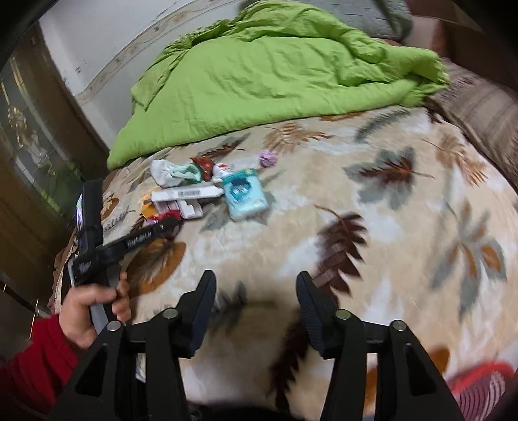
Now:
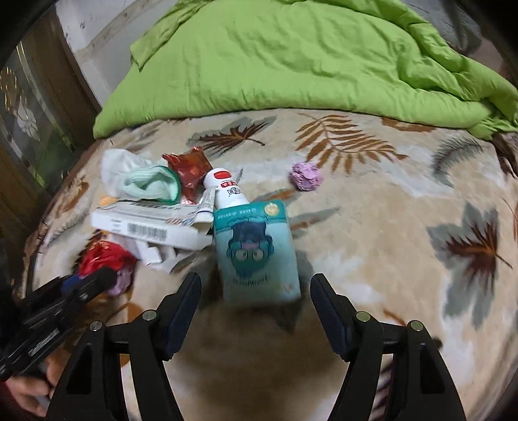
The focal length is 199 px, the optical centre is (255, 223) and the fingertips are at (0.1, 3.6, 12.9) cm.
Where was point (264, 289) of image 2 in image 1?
[249, 203]
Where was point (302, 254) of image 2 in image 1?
[267, 192]
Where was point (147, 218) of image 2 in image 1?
[188, 187]
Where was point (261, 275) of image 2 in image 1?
[247, 198]
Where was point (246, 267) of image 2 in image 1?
[240, 196]
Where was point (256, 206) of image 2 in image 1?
[241, 171]
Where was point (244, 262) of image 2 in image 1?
[238, 194]
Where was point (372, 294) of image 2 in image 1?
[306, 200]
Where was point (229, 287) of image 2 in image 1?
[232, 206]
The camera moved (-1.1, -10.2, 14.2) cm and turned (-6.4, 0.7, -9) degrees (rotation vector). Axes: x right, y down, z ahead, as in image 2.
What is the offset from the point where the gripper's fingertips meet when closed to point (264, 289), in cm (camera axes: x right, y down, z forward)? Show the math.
Same point in image 1: (249, 203)
Lens distortion: small
With the camera's turn undone = (249, 203) rotated by (6.4, -0.7, 9) degrees = (251, 179)
Shift in y = 179 − 289 = -110 px
Pixels from centre = 179 − 223 = -44 px
Depth = (focal length × move down − pixels from centre × move ahead) / shift = (199 × (-10.2) − (-44) × 14.2) / (-110) = (-2029.8 − (-624.8)) / (-110) = -1405 / (-110) = 12.8 cm
Right of the camera = (x − centre x) × depth / focal length = (264 − 255) × 12.8 / 199 = 0.6 cm
Down from the camera = (y − centre y) × depth / focal length = (289 − 223) × 12.8 / 199 = 4.2 cm
Offset = (right, down, depth) − fingertips = (0.6, 4.2, 12.8) − (0.1, 3.6, 12.9) = (0.5, 0.6, -0.1) cm
If I closed now, would that point be between the fingertips? yes
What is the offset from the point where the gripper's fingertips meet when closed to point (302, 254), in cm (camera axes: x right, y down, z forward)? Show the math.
Same point in image 1: (267, 192)
Lens distortion: small
With the camera's turn undone = (267, 192) rotated by (6.4, -0.7, 9) degrees = (271, 171)
Shift in y = 171 − 254 = -83 px
Pixels from centre = 171 − 223 = -52 px
Depth = (focal length × move down − pixels from centre × move ahead) / shift = (199 × (-10.2) − (-52) × 14.2) / (-83) = (-2029.8 − (-738.4)) / (-83) = -1291.4 / (-83) = 15.6 cm
Right of the camera = (x − centre x) × depth / focal length = (302 − 255) × 15.6 / 199 = 3.7 cm
Down from the camera = (y − centre y) × depth / focal length = (254 − 223) × 15.6 / 199 = 2.4 cm
Offset = (right, down, depth) − fingertips = (3.7, 2.4, 15.6) − (0.1, 3.6, 12.9) = (3.6, -1.2, 2.7) cm
If I closed now, would that point be between the fingertips? no
